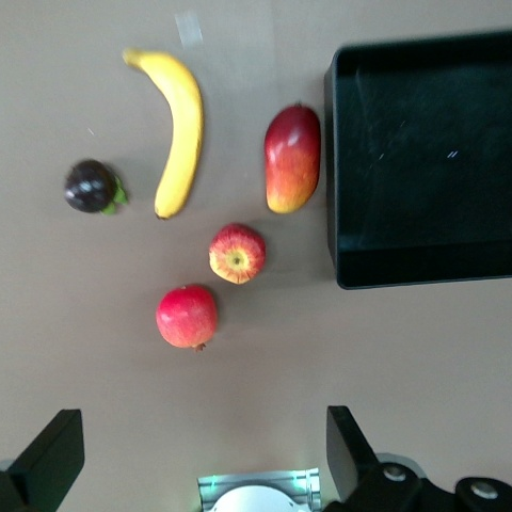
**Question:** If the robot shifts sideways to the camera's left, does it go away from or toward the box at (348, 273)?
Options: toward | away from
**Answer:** away from

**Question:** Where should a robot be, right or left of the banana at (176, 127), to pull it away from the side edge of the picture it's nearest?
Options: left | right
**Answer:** right

